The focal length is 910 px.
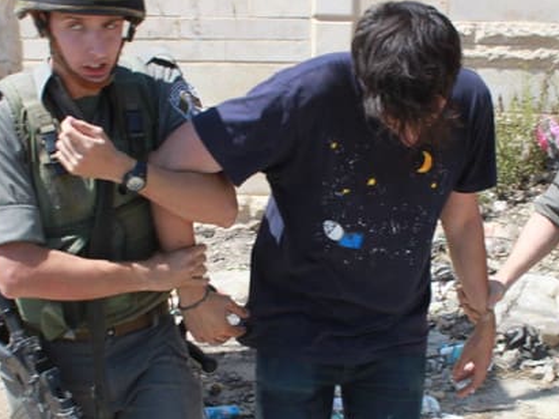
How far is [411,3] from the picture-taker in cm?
204

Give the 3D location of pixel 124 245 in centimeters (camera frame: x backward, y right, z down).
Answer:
(-224, -38, 9)

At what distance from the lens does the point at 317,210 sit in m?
2.19

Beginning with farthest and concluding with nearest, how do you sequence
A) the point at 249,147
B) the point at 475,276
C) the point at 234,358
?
the point at 234,358, the point at 475,276, the point at 249,147

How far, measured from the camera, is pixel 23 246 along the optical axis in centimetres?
207

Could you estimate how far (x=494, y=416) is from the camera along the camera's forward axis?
13.5 feet

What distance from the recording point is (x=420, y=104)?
77.7 inches

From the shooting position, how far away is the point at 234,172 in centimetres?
210

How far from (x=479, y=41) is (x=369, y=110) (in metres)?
5.23

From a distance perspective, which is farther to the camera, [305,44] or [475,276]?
[305,44]

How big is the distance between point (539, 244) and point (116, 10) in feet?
4.64

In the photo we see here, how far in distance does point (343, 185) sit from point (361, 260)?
188 millimetres

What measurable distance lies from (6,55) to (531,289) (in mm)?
3111

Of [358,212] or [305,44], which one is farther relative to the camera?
[305,44]

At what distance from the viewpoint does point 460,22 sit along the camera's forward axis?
6.96 metres

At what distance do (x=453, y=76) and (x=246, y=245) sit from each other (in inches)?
188

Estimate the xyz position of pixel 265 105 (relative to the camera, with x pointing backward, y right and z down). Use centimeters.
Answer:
(-208, -3, -24)

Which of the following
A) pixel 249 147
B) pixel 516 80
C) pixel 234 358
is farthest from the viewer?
pixel 516 80

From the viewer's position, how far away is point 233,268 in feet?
20.4

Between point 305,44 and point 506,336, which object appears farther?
point 305,44

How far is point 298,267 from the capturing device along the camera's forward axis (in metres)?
2.23

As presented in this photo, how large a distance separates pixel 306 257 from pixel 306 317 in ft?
0.50

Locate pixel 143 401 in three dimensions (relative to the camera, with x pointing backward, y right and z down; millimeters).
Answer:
(-2269, -336, 476)
